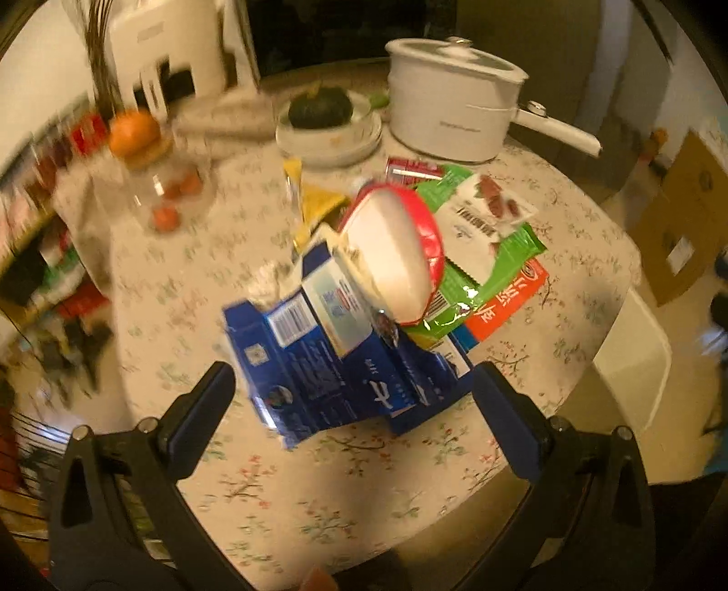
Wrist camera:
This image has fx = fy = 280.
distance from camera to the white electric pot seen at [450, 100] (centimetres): 29.8
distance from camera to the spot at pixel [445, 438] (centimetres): 20.5
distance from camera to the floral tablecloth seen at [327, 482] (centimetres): 18.9
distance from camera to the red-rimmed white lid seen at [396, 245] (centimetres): 18.6
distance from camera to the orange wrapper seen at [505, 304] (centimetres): 20.2
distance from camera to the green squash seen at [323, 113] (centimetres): 33.4
